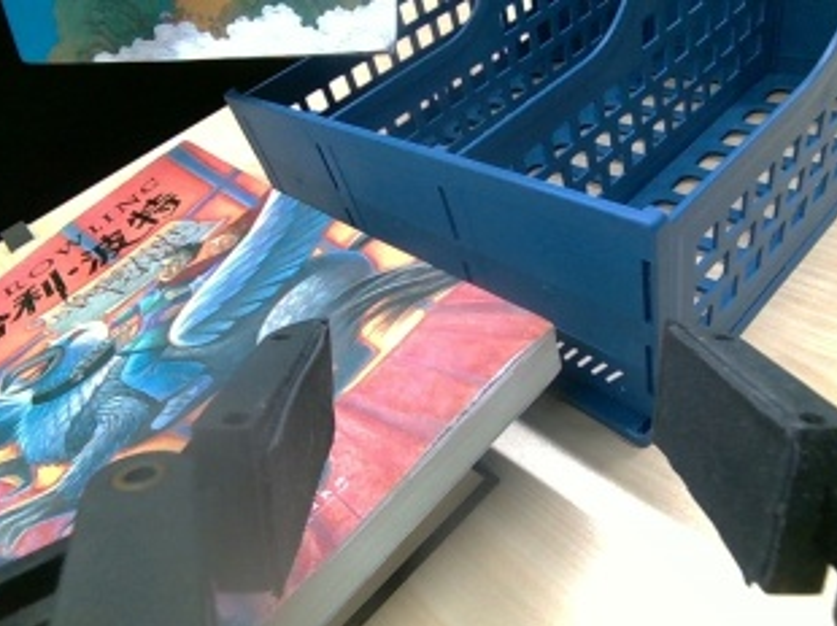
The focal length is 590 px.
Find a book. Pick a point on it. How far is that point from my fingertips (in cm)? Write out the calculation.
Where the fingertips would meet: pixel (491, 357), depth ≈ 11.2 cm
Book: pixel (66, 31), depth ≈ 26.1 cm
Forward = object depth - fingertip depth = 26.1 - 11.2 = 14.9 cm
Right of the fingertips ≈ -17.8 cm
Down from the fingertips ≈ -13.7 cm
Total distance = √(forward² + right² + down²) = √(14.9² + (-17.8)² + (-13.7)²) = 27.0 cm
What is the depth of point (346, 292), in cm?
19.4
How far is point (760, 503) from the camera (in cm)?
7.3
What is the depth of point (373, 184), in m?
0.24
